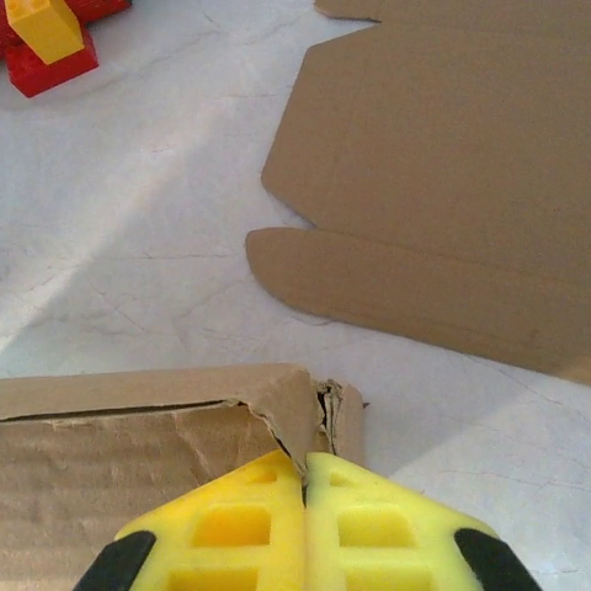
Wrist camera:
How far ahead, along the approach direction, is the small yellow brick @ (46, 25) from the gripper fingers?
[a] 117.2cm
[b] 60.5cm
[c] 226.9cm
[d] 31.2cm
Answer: [d] 31.2cm
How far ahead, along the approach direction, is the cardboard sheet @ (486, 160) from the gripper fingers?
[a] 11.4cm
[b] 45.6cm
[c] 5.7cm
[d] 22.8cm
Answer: [d] 22.8cm
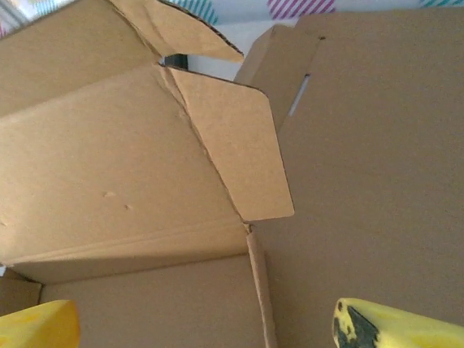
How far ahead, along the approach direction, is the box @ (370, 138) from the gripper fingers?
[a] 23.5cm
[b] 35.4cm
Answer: [a] 23.5cm
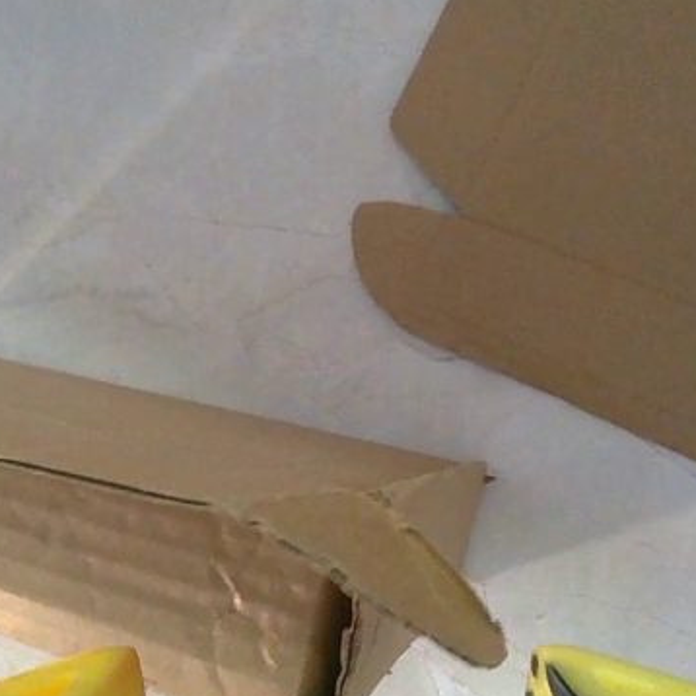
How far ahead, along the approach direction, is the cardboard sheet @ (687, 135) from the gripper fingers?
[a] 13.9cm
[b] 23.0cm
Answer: [b] 23.0cm
